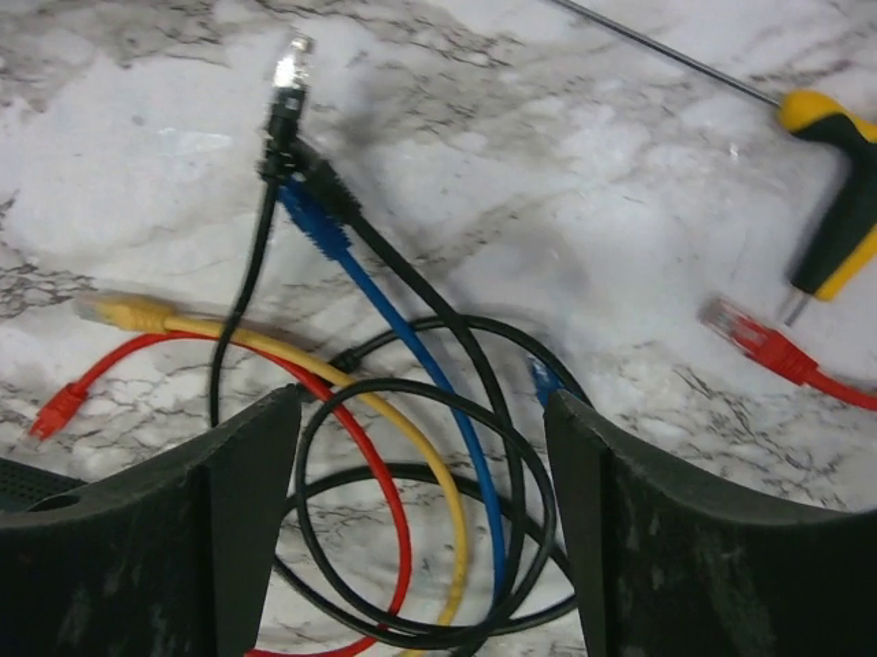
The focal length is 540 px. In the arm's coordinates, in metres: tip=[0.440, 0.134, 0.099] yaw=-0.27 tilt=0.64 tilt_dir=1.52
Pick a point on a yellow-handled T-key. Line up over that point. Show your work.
Yellow-handled T-key: at (842, 247)
Going straight down, the gripper lands at: (457, 339)
Gap right in the image ≈ 0.134 m
Gap up in the image ≈ 0.037 m
Image right, in the arm's axes = (cos(yaw), sin(yaw)) = (cos(-0.27), sin(-0.27)) = (0.964, -0.267)
Image up, in the arm's axes = (-sin(yaw), cos(yaw)) = (0.267, 0.964)
Move = gap right * image right + gap up * image up = 0.134 * (0.964, -0.267) + 0.037 * (0.267, 0.964) = (0.139, 0.000) m
Target = tip + move = (0.440, 0.134) + (0.139, 0.000) = (0.579, 0.134) m
Length of the move = sqrt(0.139^2 + 0.000^2) = 0.139 m
Lined up already (within 0.02 m)? 0.139 >= 0.02, so no
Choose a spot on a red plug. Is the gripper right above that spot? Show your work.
Red plug: at (62, 407)
Going straight down, the gripper lands at: (457, 339)
Gap right in the image ≈ -0.195 m
Gap up in the image ≈ -0.039 m
Image right, in the arm's axes = (cos(yaw), sin(yaw)) = (cos(-0.27), sin(-0.27)) = (0.964, -0.267)
Image up, in the arm's axes = (-sin(yaw), cos(yaw)) = (0.267, 0.964)
Move = gap right * image right + gap up * image up = -0.195 * (0.964, -0.267) + (-0.039) * (0.267, 0.964) = (-0.198, 0.014) m
Target = tip + move = (0.440, 0.134) + (-0.198, 0.014) = (0.242, 0.148) m
Length of the move = sqrt((-0.198)^2 + 0.014^2) = 0.198 m
Lined up (within 0.02 m)? 0.198 >= 0.02, so no
